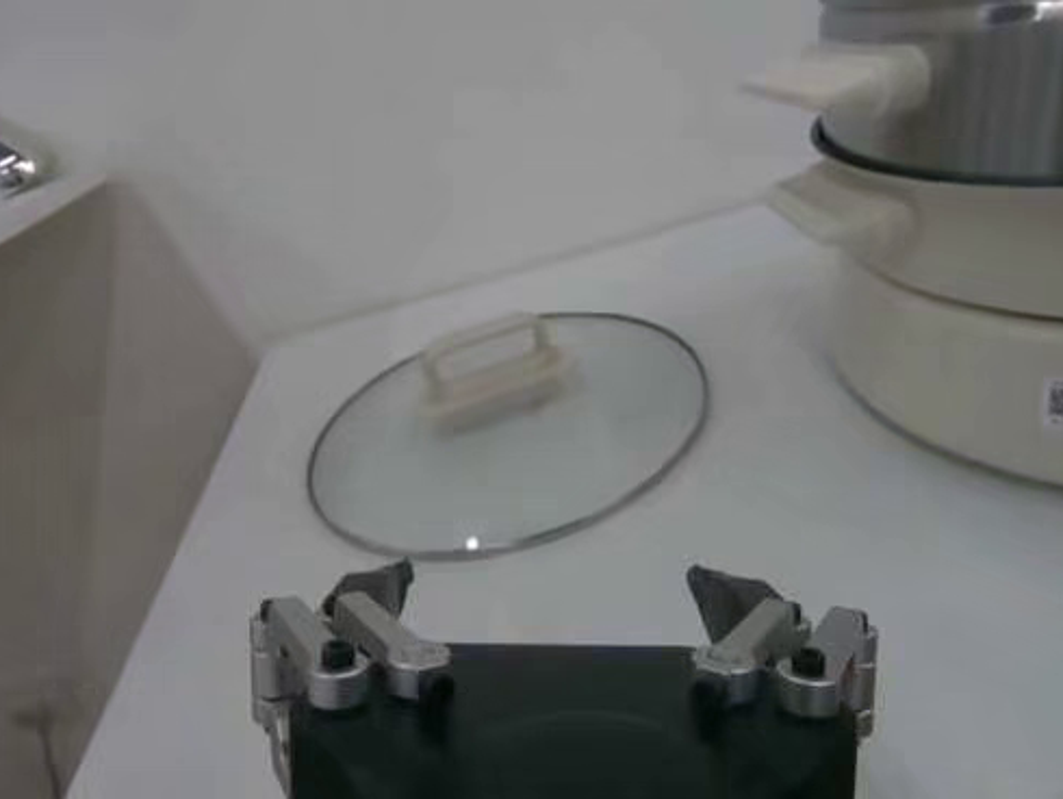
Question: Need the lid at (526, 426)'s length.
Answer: It's 27.4 centimetres long.

